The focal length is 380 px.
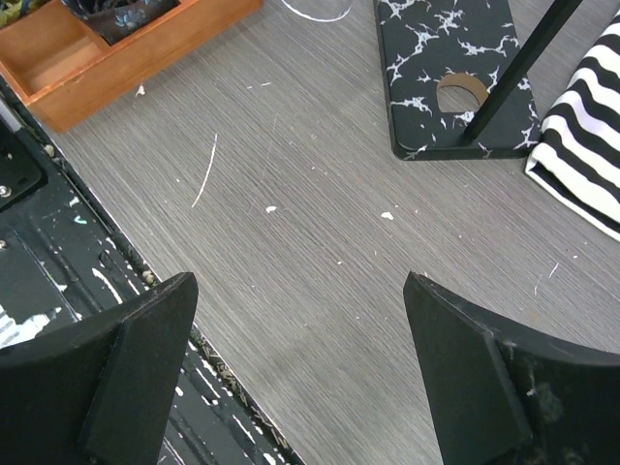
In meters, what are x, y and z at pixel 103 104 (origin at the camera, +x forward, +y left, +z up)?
(0.377, 0.202, 0.133)

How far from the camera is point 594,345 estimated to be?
1.025 feet

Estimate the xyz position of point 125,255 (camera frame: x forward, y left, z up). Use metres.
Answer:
(0.335, 0.159, -0.016)

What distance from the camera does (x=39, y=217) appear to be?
344 millimetres

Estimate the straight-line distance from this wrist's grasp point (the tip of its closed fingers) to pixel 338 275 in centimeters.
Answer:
18.4

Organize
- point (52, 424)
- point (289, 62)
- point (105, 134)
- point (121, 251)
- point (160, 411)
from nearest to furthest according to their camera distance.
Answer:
point (52, 424), point (160, 411), point (121, 251), point (105, 134), point (289, 62)

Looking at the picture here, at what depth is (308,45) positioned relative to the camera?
40.5 cm

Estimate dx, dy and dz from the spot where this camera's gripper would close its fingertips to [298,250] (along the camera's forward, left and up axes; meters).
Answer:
(0.187, 0.003, 0.006)

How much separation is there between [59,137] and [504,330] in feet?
1.381

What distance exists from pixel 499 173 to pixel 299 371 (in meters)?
0.259

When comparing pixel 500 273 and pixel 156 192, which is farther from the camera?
pixel 156 192

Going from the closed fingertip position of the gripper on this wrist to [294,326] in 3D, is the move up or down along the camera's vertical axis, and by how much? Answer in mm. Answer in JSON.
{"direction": "down", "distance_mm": 57}

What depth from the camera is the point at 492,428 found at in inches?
3.22

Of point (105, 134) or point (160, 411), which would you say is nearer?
point (160, 411)

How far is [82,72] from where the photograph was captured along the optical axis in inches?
13.33

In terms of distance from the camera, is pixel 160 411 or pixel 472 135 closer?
pixel 160 411

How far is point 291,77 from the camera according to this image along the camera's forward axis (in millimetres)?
392

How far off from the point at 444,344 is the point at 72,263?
330 mm

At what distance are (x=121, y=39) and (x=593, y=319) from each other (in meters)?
0.487

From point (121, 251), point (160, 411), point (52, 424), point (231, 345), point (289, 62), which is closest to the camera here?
point (52, 424)

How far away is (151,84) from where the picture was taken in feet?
1.277

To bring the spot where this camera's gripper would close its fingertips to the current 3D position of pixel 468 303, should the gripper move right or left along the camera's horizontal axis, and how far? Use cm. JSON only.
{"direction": "right", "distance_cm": 4.9}

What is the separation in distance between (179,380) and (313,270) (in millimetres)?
140

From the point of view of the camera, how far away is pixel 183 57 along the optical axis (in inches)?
15.75

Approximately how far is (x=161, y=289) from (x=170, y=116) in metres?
0.302

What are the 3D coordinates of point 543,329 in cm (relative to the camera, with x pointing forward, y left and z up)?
(31.6, -20.1, -7.8)

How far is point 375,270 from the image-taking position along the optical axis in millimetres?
331
